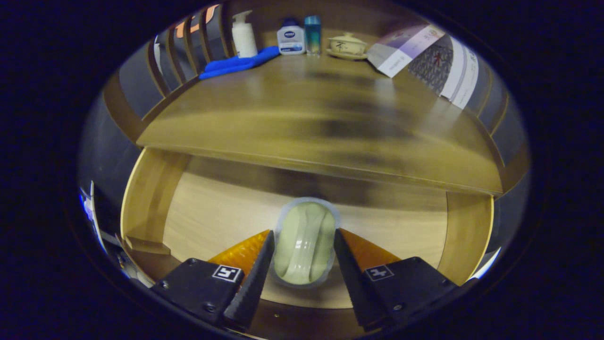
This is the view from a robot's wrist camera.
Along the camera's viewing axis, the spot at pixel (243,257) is 8 cm out.
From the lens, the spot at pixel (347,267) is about 8 cm away.
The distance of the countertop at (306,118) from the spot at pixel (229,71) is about 24 cm.
